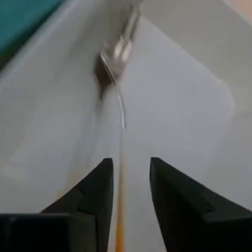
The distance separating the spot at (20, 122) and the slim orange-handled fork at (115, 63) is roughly 7.7 cm.
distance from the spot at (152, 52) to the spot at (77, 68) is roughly 5.9 cm
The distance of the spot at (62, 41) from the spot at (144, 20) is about 6.8 cm.
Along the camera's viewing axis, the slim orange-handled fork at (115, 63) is 16.4 cm out.
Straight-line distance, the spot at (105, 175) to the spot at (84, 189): 1.3 cm.
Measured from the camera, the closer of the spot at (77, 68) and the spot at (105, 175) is the spot at (105, 175).
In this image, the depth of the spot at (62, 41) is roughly 15.0 cm.
